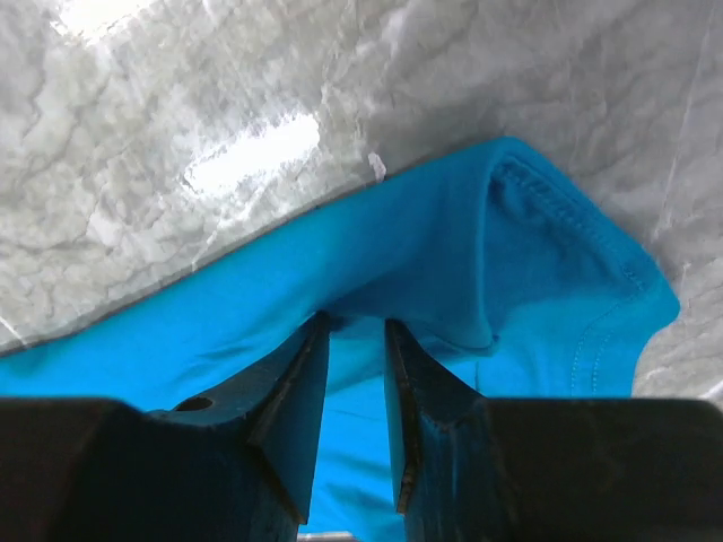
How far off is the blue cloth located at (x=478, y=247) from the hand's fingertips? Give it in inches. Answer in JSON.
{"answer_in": 2.0}

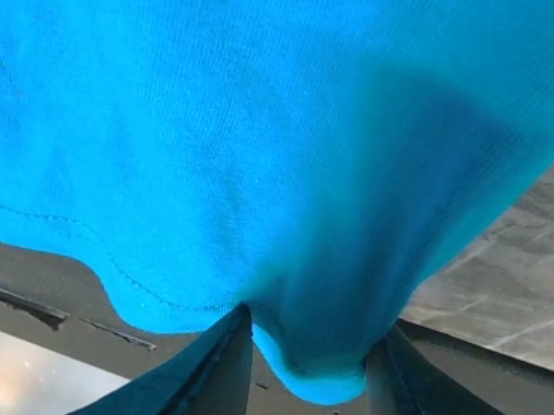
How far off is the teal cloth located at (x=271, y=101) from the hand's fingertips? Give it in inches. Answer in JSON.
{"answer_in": 2.7}

